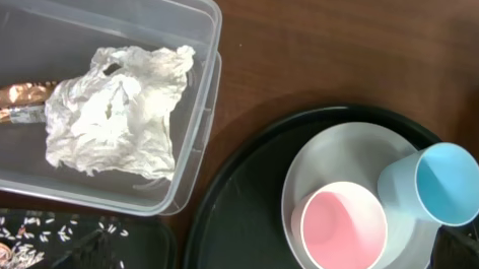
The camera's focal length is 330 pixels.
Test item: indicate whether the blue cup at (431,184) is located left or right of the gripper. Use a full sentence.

Relative to my fingers, the blue cup at (431,184) is on my right.

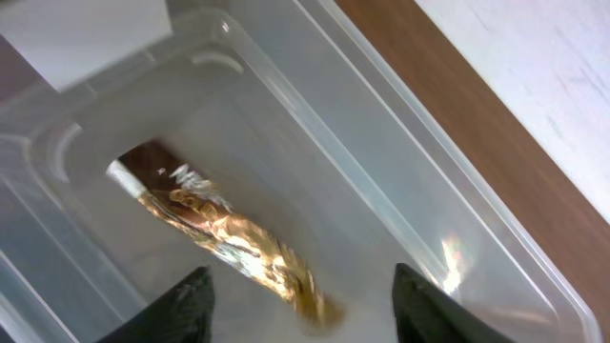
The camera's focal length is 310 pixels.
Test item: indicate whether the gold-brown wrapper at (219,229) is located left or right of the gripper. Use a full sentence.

Relative to my fingers, the gold-brown wrapper at (219,229) is on my left.

